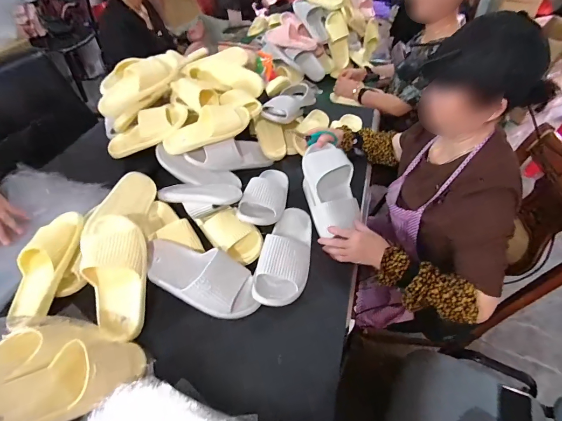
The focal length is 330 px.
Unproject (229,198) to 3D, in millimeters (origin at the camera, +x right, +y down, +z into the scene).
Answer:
(-119, -29, 784)

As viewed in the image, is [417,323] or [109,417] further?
[417,323]

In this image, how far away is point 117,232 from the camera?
0.68 m

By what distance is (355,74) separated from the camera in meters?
1.54

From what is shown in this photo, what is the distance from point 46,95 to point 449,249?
1.64 m

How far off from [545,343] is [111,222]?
5.770 feet

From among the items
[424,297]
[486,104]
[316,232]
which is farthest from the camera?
[316,232]

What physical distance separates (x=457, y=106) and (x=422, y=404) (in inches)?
28.97

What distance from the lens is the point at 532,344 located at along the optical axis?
1439mm

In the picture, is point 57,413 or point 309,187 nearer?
point 57,413

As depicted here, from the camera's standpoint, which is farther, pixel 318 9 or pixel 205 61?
pixel 318 9

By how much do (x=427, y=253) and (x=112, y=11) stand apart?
65.97 inches

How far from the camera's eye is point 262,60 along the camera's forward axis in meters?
1.42

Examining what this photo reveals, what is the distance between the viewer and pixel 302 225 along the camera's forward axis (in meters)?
0.83

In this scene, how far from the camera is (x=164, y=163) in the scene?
3.053 feet

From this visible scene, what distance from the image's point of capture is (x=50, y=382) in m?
0.50

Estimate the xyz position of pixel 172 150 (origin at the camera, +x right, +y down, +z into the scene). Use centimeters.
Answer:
(-28.7, -16.1, 90.1)

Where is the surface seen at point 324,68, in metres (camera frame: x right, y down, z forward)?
(0.235, -0.759, 1.763)

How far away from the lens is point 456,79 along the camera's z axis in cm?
61.6

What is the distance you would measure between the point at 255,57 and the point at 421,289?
3.848ft

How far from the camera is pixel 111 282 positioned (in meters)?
0.65

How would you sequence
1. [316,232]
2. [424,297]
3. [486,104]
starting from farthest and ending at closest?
[316,232] → [424,297] → [486,104]

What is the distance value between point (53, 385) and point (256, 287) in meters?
0.35
